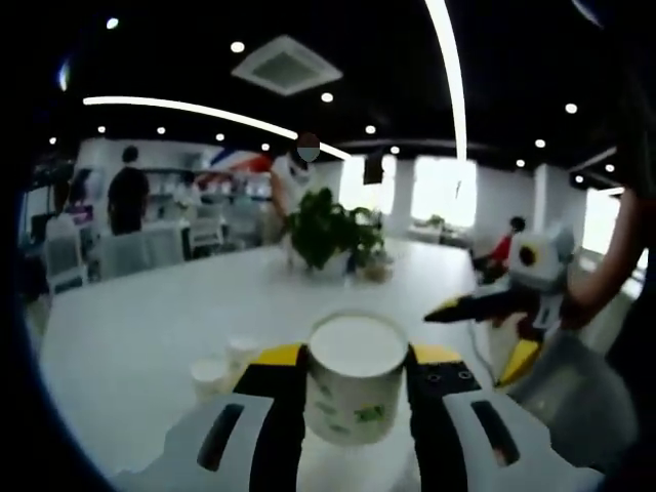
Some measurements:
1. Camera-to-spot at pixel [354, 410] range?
9.5 cm
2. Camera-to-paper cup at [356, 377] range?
8.6 cm
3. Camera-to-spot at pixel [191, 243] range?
220.7 cm
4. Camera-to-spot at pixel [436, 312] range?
24.7 cm
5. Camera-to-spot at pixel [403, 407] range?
26.0 cm
